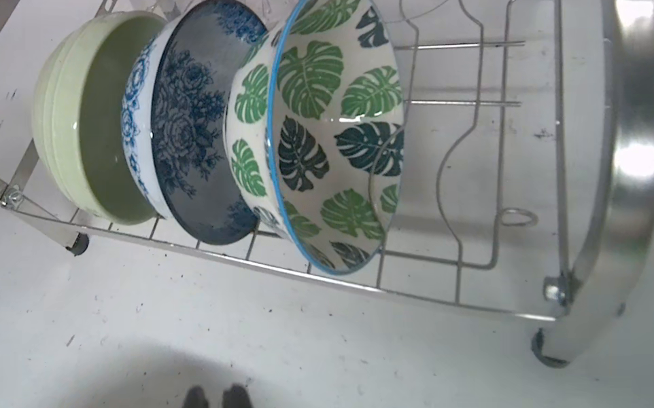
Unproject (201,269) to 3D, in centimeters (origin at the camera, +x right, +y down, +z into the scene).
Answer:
(-8.7, 4.2, 30.9)

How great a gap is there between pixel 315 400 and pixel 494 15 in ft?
0.869

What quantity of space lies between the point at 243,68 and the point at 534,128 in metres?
0.195

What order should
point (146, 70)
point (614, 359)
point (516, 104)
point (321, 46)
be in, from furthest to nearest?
point (516, 104), point (614, 359), point (321, 46), point (146, 70)

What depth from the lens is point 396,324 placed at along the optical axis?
277 mm

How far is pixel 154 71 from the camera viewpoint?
0.179 m

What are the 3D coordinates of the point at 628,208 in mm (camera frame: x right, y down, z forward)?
(77, 0, 146)

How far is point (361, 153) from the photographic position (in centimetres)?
26.2

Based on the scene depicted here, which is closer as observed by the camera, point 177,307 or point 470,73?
point 177,307

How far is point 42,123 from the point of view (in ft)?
0.652

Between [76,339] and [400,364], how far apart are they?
0.215 metres

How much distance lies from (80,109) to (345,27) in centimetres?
13.6

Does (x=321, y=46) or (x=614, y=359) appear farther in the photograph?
(x=614, y=359)

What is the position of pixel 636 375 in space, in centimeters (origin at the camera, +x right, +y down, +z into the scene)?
(13.1, 6.9, 25.3)

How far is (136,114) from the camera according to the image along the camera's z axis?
18.3 cm

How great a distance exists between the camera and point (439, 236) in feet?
0.955

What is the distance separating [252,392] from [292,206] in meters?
0.109

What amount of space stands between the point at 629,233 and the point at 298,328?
178 millimetres

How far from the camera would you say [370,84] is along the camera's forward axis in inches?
10.00

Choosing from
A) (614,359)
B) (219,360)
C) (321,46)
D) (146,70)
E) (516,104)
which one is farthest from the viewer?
(516,104)

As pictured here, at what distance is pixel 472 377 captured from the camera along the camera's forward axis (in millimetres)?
262

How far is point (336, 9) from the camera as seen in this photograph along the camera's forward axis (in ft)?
0.720

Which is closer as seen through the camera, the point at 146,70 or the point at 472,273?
the point at 146,70
